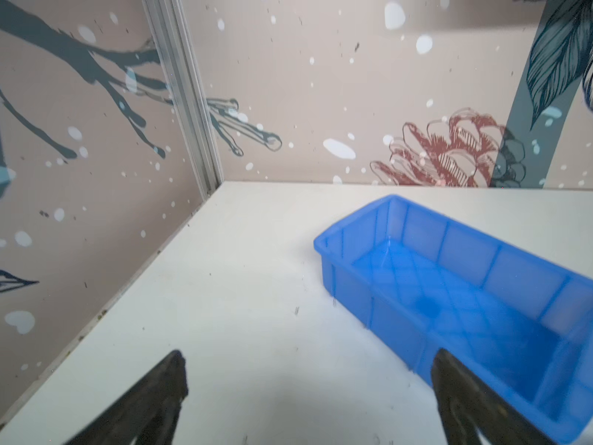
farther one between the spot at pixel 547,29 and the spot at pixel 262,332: spot at pixel 547,29
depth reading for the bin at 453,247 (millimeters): 256
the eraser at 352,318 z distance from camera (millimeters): No eraser visible
